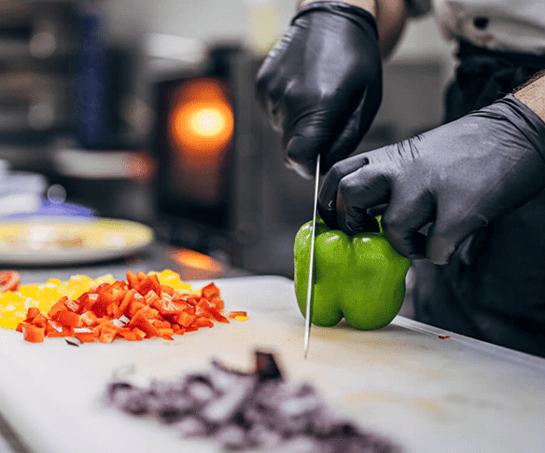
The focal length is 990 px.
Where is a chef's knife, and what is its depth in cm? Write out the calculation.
Location: (311, 262)
Edge pixels: (305, 357), (318, 154)
Span in the image = sqrt((318 - 305)**2 + (357 - 154)**2) = 203 px
Actual span ~ 14.7 cm
Depth = focal length * actual span / span in the image = 990 * 14.7 / 203 = 71.7 cm
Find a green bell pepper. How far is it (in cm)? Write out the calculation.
Location: (349, 277)
Edge pixels: (294, 248), (401, 304)
Span in the image = sqrt((401 - 294)**2 + (304 - 248)**2) = 121 px
Actual span ~ 9.5 cm
Depth = focal length * actual span / span in the image = 990 * 9.5 / 121 = 77.7 cm
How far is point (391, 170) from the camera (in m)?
0.70
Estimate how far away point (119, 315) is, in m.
0.76
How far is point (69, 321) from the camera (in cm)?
73.8
